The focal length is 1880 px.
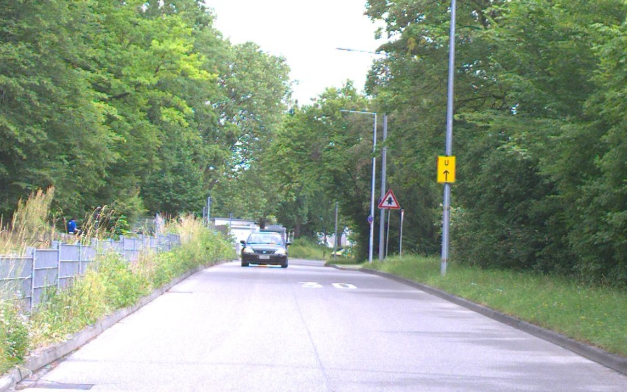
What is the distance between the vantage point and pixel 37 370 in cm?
1646

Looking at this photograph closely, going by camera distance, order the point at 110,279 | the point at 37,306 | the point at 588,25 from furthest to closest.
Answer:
the point at 588,25
the point at 110,279
the point at 37,306

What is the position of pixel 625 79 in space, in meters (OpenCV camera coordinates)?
(5.47, -2.03, 33.07)

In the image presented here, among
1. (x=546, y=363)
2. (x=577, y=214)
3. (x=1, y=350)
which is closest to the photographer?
(x=1, y=350)

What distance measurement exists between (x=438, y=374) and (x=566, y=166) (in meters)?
18.8

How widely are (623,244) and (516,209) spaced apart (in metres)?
11.8

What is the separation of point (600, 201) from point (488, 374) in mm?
15911

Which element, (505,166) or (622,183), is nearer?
(622,183)

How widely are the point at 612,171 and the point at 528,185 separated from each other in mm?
8686

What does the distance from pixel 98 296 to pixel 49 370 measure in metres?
5.52

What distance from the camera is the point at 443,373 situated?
18486 mm

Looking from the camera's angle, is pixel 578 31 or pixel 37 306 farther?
pixel 578 31

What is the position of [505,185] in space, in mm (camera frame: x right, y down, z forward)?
(4561, -251, 44816)

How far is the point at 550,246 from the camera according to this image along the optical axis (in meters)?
43.5

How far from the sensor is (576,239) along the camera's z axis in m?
42.1

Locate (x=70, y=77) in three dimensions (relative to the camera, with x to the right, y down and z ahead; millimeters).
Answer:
(-9221, -4466, 71178)

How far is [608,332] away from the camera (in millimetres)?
21310

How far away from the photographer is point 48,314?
1961 centimetres

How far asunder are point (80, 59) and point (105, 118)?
94.0 inches

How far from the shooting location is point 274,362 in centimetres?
1919

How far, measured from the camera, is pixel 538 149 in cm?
4205

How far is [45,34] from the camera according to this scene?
71819mm

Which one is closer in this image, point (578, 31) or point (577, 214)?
point (578, 31)
